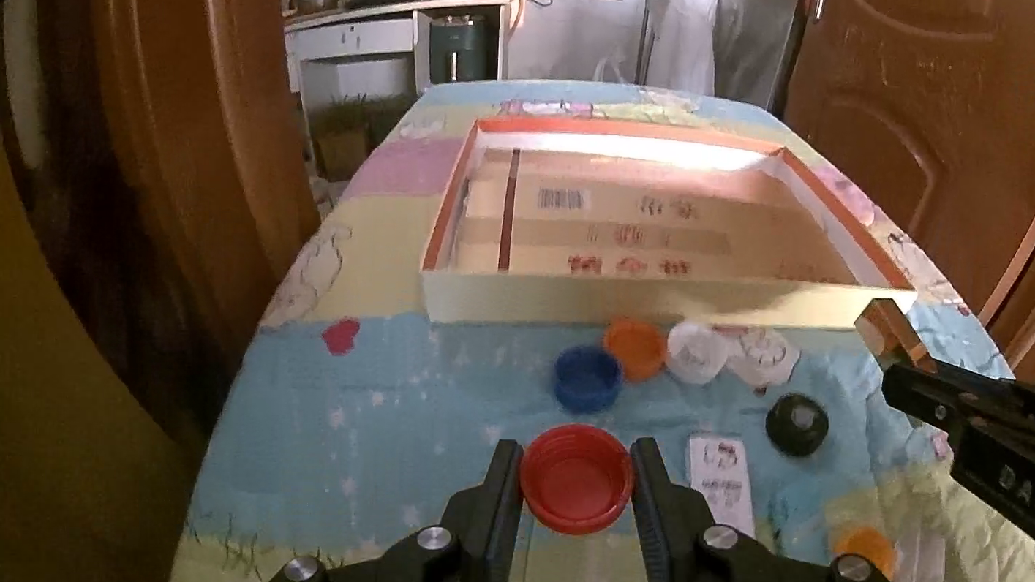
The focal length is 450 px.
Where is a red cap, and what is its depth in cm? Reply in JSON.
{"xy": [577, 489], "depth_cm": 11.4}
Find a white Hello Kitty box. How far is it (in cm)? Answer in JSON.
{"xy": [721, 484], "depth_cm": 16.1}
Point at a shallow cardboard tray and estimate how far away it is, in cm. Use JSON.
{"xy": [643, 305], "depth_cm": 22.1}
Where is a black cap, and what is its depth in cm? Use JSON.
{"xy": [796, 425], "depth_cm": 18.1}
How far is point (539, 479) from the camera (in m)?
0.114
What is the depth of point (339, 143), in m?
1.563
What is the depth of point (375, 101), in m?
1.627
